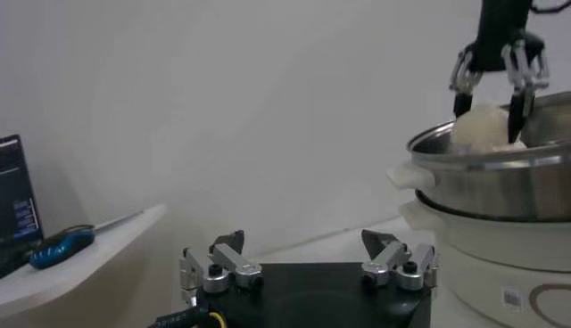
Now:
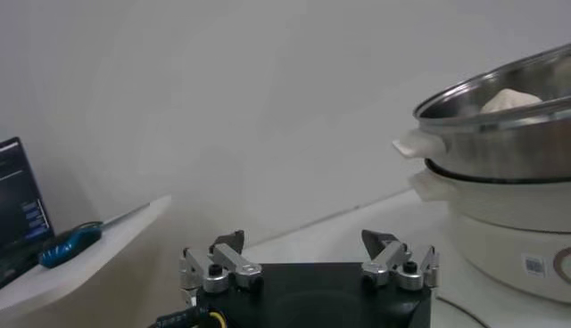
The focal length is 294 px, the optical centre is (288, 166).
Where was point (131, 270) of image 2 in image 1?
[116, 277]
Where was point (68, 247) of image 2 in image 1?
[60, 249]
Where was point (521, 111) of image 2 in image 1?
[507, 155]
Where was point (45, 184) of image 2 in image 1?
[39, 184]
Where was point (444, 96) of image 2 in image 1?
[436, 132]
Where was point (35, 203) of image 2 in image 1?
[26, 202]
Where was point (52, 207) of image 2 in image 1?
[42, 207]
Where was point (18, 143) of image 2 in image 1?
[17, 140]
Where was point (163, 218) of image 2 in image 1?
[154, 227]
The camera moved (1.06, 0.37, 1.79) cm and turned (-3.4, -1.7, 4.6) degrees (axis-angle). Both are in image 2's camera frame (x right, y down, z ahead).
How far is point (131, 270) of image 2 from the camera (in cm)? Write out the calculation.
Match in image 1: (116, 277)
Lens distortion: small
Corrected for the turn = (116, 277) rotated by (3.4, 1.7, -4.6) degrees = (139, 268)
Shift in x = 139 − 131 = 8 px, too small to triangulate
Depth by eye ≈ 77.2 cm
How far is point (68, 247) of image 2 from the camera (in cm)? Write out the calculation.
Match in image 1: (60, 249)
Lens distortion: small
Corrected for the turn = (60, 249) rotated by (3.4, 1.7, -4.6) degrees = (84, 246)
Shift in x = 84 − 68 = 16 px
Pixels from centre = 84 − 288 = -204 px
Depth = (focal length × move right − pixels from centre × move ahead) ÷ shift = (294 × 1.06 − (-204) × 1.79) ÷ 16 = (311.64 − (-365.16)) ÷ 16 = 676.8 ÷ 16 = 42.3 cm
